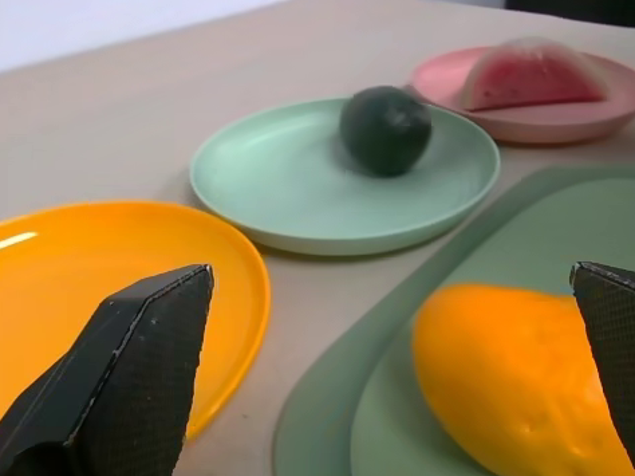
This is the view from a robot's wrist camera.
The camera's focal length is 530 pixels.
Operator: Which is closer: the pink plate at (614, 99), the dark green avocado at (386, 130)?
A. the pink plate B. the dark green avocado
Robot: B
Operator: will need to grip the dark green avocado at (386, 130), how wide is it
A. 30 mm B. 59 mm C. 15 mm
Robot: B
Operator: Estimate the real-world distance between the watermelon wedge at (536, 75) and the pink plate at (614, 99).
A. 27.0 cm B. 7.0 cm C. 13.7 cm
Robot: B
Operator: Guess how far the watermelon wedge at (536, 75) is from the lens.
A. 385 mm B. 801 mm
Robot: A
